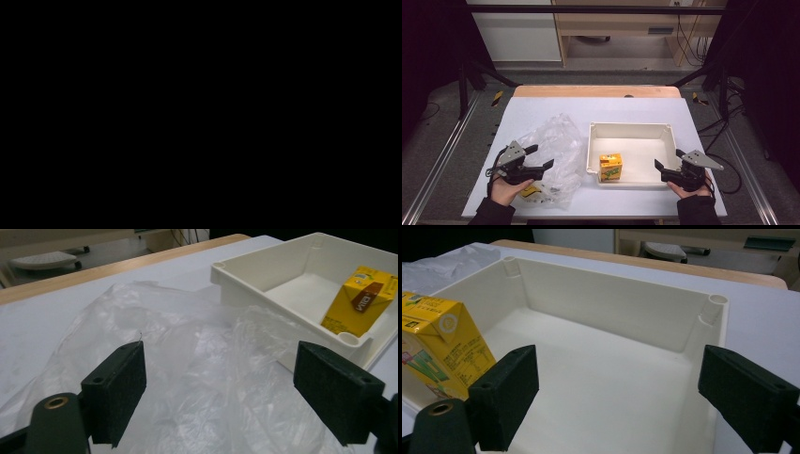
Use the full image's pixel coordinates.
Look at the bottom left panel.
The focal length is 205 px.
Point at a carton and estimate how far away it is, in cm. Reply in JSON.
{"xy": [358, 301], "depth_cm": 18.8}
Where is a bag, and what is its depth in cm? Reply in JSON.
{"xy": [197, 369], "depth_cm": 23.9}
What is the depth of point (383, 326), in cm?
31.6
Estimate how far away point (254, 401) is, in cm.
20.9
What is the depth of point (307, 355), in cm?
8.8
